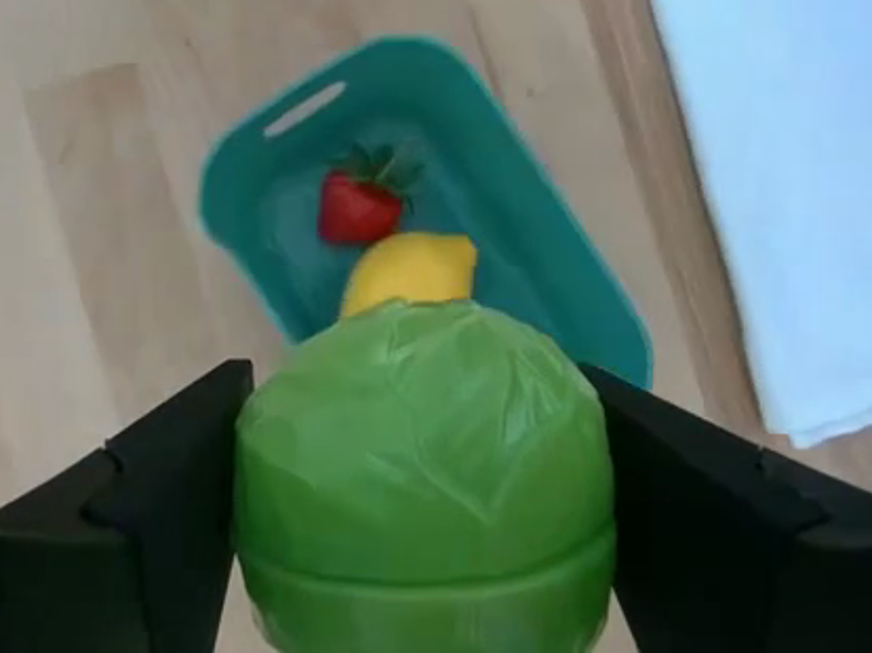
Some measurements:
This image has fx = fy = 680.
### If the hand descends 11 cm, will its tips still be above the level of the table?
Yes.

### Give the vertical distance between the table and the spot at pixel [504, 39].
0.0 cm.

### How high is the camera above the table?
28.0 cm.

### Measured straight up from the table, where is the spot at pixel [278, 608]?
20.3 cm.

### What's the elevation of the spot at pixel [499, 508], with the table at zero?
20.9 cm.

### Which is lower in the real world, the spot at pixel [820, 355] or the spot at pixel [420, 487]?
The spot at pixel [820, 355].

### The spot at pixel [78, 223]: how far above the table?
0.0 cm.

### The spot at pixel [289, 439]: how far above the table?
20.3 cm.

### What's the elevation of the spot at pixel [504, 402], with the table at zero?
20.5 cm.

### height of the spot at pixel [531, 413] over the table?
20.5 cm.

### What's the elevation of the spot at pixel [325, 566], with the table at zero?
20.7 cm.

